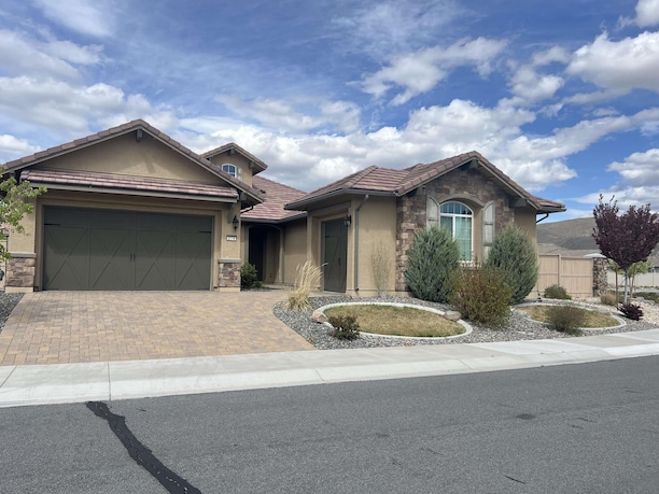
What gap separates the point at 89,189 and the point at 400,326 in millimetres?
9456

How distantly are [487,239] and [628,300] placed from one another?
6.58m

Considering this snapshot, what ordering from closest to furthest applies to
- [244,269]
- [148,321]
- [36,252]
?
1. [148,321]
2. [36,252]
3. [244,269]

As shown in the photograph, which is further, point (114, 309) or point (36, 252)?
point (36, 252)

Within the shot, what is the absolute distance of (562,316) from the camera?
46.4 feet

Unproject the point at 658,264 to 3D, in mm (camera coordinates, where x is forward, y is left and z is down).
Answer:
(58229, -34178, 1794)

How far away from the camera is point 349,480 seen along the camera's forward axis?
447 cm

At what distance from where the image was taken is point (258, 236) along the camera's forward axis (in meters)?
26.0

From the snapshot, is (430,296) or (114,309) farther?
(430,296)

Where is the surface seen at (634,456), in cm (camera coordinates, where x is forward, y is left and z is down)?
(514, -281, 193)

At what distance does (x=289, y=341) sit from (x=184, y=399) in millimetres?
4154

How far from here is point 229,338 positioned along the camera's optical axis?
11.0 metres

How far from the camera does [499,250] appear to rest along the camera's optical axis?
17176 mm

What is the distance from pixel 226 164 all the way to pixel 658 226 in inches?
706

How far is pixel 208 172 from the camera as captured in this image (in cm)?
1809

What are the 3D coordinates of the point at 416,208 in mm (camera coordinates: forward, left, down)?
(17786, -2760, -1234)

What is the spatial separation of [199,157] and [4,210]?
726 cm

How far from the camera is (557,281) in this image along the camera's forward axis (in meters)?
23.8

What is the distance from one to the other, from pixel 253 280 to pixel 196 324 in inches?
354

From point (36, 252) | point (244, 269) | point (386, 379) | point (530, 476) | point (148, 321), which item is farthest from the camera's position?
point (244, 269)

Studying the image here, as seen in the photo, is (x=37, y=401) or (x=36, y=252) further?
(x=36, y=252)

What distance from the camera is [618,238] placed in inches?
801

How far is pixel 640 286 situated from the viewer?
44094 mm
